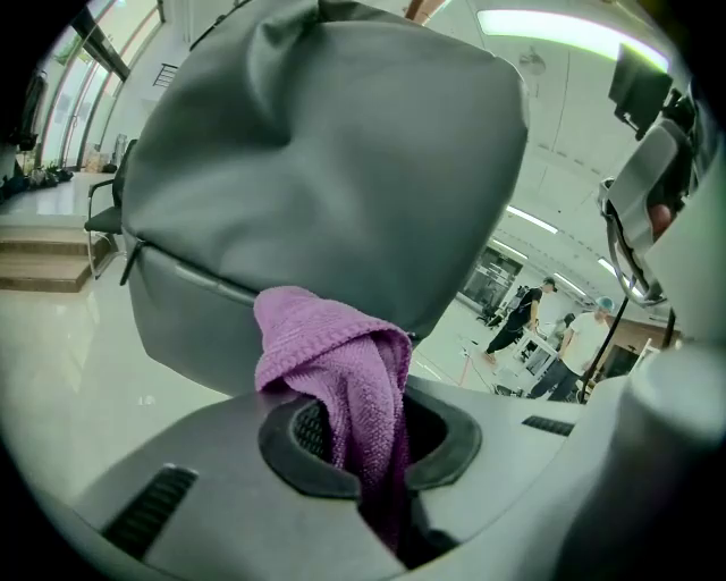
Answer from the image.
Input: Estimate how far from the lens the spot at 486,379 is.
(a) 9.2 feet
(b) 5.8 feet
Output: b
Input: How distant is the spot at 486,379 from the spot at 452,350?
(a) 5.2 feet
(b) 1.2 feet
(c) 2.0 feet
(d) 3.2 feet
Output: c
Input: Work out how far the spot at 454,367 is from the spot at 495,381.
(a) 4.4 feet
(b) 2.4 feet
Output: b
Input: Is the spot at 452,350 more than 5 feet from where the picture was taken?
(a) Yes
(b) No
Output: a
